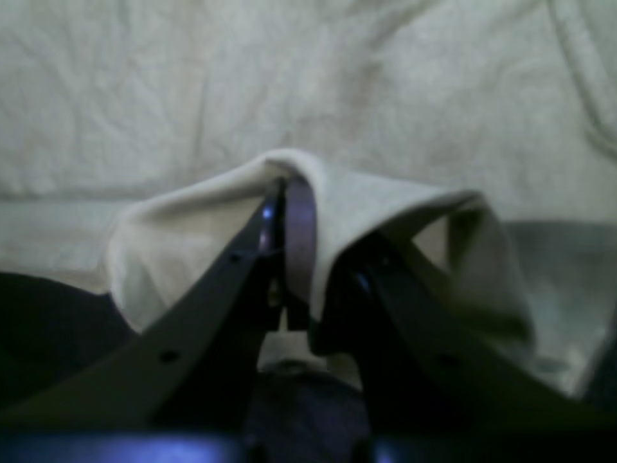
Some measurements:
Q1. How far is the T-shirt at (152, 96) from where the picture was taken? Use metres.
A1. 0.18

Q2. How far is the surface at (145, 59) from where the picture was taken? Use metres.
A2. 0.18

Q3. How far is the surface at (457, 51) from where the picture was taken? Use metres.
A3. 0.13

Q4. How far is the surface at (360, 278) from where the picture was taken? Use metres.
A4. 0.08

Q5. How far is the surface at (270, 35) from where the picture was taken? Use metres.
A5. 0.15

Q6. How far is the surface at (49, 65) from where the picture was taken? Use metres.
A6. 0.21

